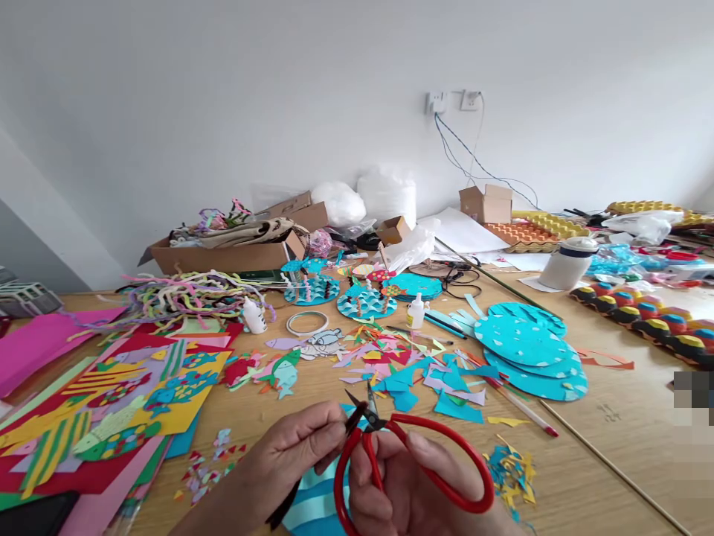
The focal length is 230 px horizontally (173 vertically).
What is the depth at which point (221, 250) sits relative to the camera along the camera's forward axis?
1.958ft

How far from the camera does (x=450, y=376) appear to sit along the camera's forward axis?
14.90 inches

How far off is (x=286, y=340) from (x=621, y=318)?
720 millimetres

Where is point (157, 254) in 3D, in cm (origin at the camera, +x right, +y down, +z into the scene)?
(-48.6, -4.5, 58.5)

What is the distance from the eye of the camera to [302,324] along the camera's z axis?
522 mm

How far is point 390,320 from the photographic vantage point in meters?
0.517

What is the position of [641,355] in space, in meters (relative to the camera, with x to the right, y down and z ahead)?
(0.520, 0.212, 0.410)

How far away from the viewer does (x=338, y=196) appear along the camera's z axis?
94.0 centimetres

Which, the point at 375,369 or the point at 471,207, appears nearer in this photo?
the point at 375,369

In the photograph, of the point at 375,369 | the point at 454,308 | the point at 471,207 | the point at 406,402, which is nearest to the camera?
the point at 406,402

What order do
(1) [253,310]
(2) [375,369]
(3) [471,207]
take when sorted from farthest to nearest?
(3) [471,207] → (1) [253,310] → (2) [375,369]

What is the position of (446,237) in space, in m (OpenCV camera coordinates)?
(0.418, -0.186, 1.068)

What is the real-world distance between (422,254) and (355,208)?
0.397m

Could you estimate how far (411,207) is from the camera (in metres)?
1.007

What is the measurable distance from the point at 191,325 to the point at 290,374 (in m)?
0.280

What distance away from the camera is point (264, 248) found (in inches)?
23.90

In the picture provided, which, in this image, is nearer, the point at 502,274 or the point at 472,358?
the point at 472,358

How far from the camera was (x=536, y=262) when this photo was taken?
2.620 ft

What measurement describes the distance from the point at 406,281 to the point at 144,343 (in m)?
0.595

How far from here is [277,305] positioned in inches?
23.42

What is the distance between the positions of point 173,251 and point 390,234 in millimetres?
649

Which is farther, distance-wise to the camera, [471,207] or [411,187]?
[471,207]

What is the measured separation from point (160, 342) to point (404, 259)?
623 millimetres
